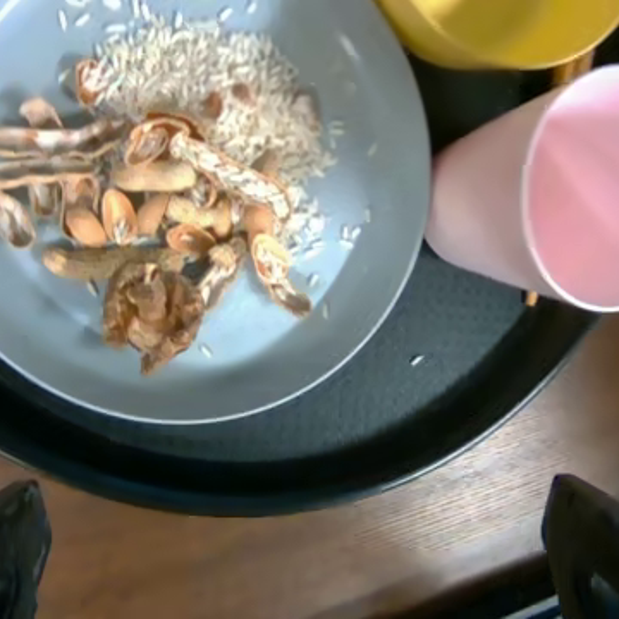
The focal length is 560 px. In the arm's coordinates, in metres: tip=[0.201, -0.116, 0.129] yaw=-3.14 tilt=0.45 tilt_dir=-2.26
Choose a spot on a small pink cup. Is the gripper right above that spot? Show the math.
Small pink cup: at (609, 181)
Spot straight below the gripper: (198, 356)
Offset right in the picture ≈ 0.153 m
Offset up in the picture ≈ 0.071 m
Picture right, in the arm's axes = (cos(yaw), sin(yaw)) = (cos(-3.14), sin(-3.14)) = (-1.000, -0.002)
Picture up, in the arm's axes = (-sin(yaw), cos(yaw)) = (0.002, -1.000)
Move = offset right × picture right + offset up × picture up = 0.153 × (-1.000, -0.002) + 0.071 × (0.002, -1.000) = (-0.153, -0.071) m
Target = tip + move = (0.201, -0.116) + (-0.153, -0.071) = (0.048, -0.187) m
Length of the move = √((-0.153)² + (-0.071)²) = 0.169 m
Lined up (within 0.02 m)? 0.169 ≥ 0.02, so no
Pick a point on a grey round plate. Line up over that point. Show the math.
Grey round plate: at (263, 360)
Spot straight below the gripper: (198, 356)
Offset right in the picture ≈ 0.027 m
Offset up in the picture ≈ -0.003 m
Picture right, in the arm's axes = (cos(yaw), sin(yaw)) = (cos(-3.14), sin(-3.14)) = (-1.000, -0.002)
Picture up, in the arm's axes = (-sin(yaw), cos(yaw)) = (0.002, -1.000)
Move = offset right × picture right + offset up × picture up = 0.027 × (-1.000, -0.002) + (-0.003) × (0.002, -1.000) = (-0.027, 0.003) m
Target = tip + move = (0.201, -0.116) + (-0.027, 0.003) = (0.174, -0.113) m
Length of the move = √((-0.027)² + 0.003²) = 0.027 m
Already lined up (within 0.02 m)? 0.027 ≥ 0.02, so no
